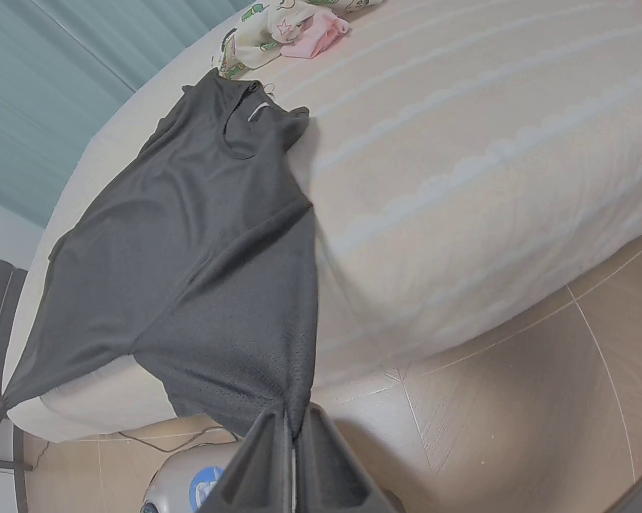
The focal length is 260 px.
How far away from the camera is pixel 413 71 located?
0.758 feet

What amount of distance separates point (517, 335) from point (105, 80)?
2.209 m

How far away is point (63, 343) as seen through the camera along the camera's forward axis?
0.250 meters

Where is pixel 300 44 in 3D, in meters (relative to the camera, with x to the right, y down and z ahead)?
(-0.021, -0.320, 0.333)

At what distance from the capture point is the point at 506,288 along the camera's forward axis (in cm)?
19.9

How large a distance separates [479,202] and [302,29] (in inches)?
14.44

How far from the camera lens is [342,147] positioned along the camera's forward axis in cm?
21.6

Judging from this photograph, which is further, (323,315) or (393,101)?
(393,101)

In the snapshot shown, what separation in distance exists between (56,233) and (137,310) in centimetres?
72.8

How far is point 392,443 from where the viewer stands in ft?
1.440

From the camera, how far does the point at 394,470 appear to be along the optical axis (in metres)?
0.411

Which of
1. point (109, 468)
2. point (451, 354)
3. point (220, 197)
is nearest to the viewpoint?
point (220, 197)

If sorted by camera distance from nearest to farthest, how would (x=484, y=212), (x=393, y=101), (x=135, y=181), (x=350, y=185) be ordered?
(x=484, y=212), (x=350, y=185), (x=393, y=101), (x=135, y=181)

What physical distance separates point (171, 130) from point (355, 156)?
346mm

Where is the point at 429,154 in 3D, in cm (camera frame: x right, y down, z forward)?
(8.0, -7.4, 18.0)

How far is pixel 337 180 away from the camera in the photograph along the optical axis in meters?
0.202

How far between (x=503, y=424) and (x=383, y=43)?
0.631m

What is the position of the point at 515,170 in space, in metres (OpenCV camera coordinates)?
(0.133, -0.059, 0.156)

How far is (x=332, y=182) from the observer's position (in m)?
0.203

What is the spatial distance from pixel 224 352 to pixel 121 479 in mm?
1058

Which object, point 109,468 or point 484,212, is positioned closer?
point 484,212

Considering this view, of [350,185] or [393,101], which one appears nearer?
[350,185]

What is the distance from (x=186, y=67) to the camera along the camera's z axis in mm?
675
